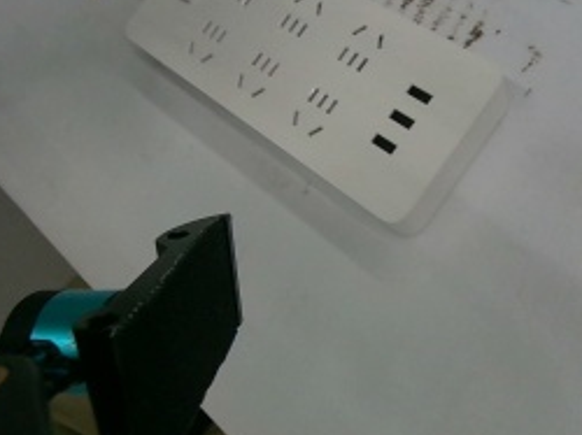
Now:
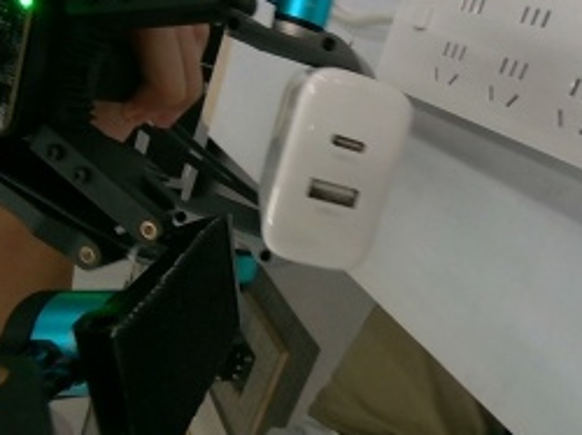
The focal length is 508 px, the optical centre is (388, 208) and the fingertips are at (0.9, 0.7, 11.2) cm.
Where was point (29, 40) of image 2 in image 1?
out of view
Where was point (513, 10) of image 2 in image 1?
[276, 13]
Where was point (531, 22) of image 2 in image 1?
[290, 29]
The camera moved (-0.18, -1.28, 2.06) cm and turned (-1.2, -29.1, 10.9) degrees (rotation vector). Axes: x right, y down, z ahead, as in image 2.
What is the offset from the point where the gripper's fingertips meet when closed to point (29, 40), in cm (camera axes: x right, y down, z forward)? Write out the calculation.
Match in image 1: out of view, so can't triangulate
Estimated depth: about 13.7 cm
Right of the camera = (x - centre x) * depth / focal length = (29 - 388) * 13.7 / 508 = -9.7 cm
Down from the camera = (y - centre y) * depth / focal length = (40 - 208) * 13.7 / 508 = -4.5 cm
From the fingertips = (right, down, depth) - fingertips = (-9.7, -4.5, 13.7) - (0.9, 0.7, 11.2) = (-10.6, -5.2, 2.5) cm
Would closing now pinch that exact spot? no
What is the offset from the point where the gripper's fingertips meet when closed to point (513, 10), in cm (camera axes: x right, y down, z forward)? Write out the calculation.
Match in image 1: (276, 13)
Lens distortion: small, but the shift is too small to rely on once the turn is undone
Estimated depth: about 24.5 cm
Right of the camera = (x - centre x) * depth / focal length = (513 - 388) * 24.5 / 508 = 6.0 cm
Down from the camera = (y - centre y) * depth / focal length = (10 - 208) * 24.5 / 508 = -9.5 cm
From the fingertips = (right, down, depth) - fingertips = (6.0, -9.5, 24.5) - (0.9, 0.7, 11.2) = (5.1, -10.2, 13.3) cm
Would closing now pinch that exact spot? no
